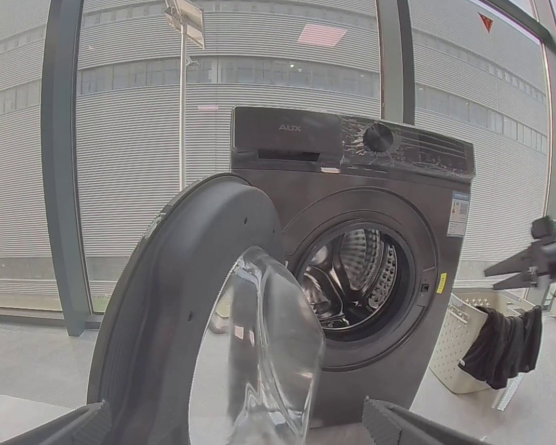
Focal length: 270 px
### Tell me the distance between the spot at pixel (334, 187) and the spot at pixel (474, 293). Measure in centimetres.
About 98.9 centimetres.

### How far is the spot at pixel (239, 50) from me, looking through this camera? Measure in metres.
About 1.088 metres.

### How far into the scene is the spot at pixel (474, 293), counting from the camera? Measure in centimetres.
About 105.8 centimetres.

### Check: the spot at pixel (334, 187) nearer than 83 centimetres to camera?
Yes.

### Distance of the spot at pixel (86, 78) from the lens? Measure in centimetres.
About 97.9 centimetres.

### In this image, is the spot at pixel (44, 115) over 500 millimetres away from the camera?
Yes.

